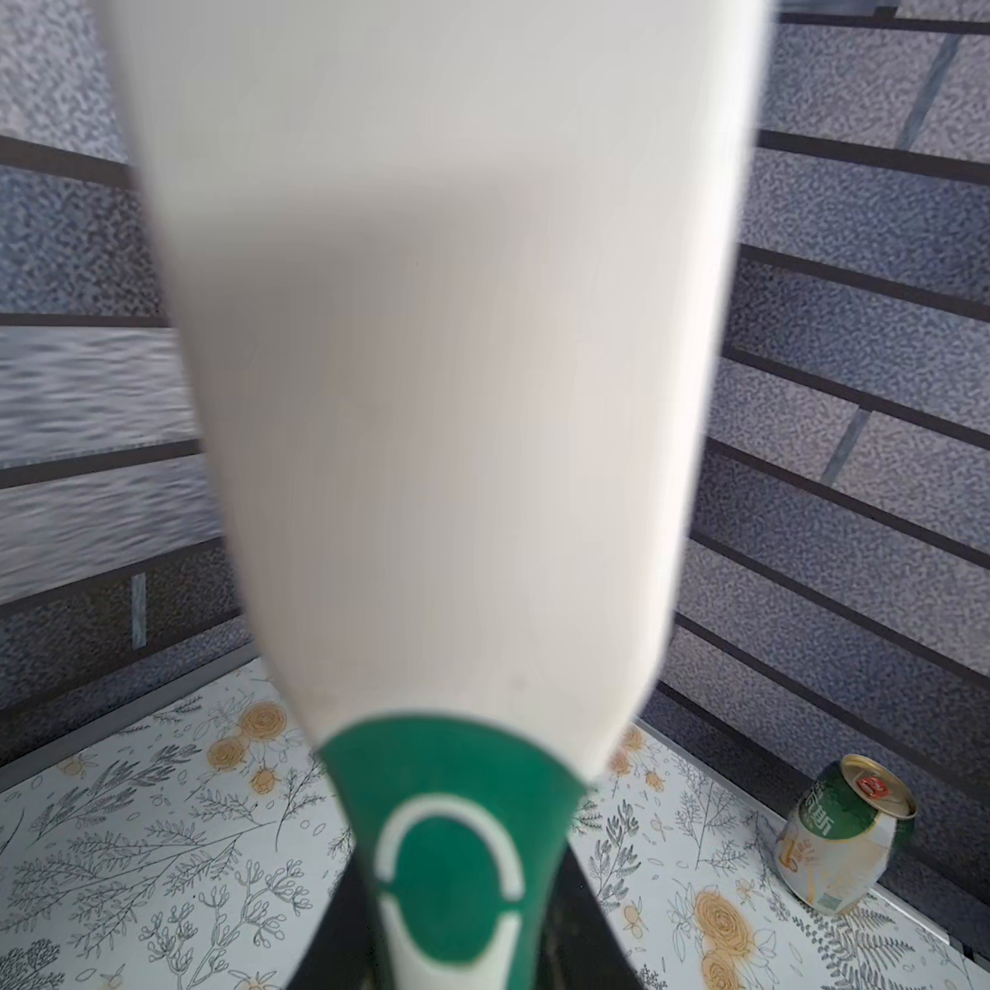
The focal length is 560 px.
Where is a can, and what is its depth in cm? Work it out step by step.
Position in the image: (842, 835)
Edges: (794, 896), (891, 773)
Span in pixels = √((891 − 794)² + (896 − 773)²) = 157 px
True span ≈ 12.6 cm
Depth = focal length × true span ÷ span in pixels = 560 × 12.6 ÷ 157 = 44.9 cm
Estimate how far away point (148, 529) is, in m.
0.45
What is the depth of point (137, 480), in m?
0.42
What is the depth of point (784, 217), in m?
0.50
